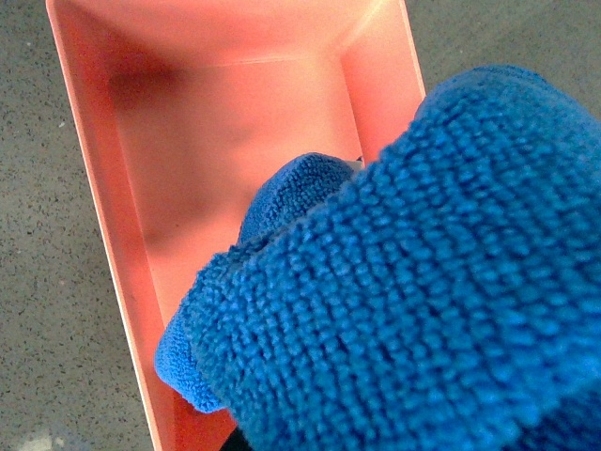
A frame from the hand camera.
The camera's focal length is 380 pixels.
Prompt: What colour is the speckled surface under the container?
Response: Grey

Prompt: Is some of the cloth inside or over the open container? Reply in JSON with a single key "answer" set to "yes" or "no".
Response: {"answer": "yes"}

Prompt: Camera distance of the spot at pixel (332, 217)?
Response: roughly 0.061 m

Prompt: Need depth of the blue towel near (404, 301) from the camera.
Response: roughly 0.053 m

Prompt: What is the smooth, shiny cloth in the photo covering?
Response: The cloth is fuzzy, not smooth; it covers part of the container.

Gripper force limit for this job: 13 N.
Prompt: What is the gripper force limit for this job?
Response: 13 N

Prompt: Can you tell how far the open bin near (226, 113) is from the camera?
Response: roughly 0.352 m

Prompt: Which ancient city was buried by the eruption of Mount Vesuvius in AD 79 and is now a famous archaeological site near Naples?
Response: Pompeii was buried by the eruption of Mount Vesuvius in AD 79.

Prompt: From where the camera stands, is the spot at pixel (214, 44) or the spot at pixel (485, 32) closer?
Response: the spot at pixel (214, 44)

